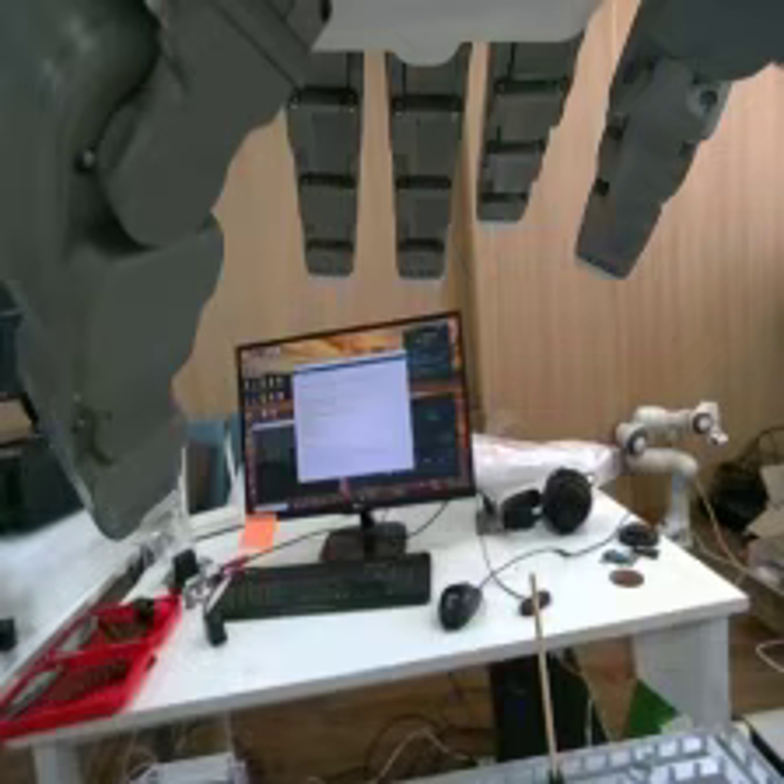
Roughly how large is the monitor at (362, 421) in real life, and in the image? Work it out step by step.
Real size: about 52.1 cm
Endpoints: (244, 432), (467, 413)
Apparent size = sqrt((467 - 244)^2 + (432 - 413)^2) = 224 px
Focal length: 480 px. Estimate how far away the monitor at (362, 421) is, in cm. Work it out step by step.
Distance = focal length * real size / apparent size = 480 * 52.1 / 224 = 111.6 cm
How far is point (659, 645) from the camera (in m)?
0.801
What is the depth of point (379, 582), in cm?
95.0
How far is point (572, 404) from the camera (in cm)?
265.5
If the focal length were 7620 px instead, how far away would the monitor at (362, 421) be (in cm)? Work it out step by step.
Distance = focal length * real size / apparent size = 7620 * 52.1 / 224 = 1772.3 cm
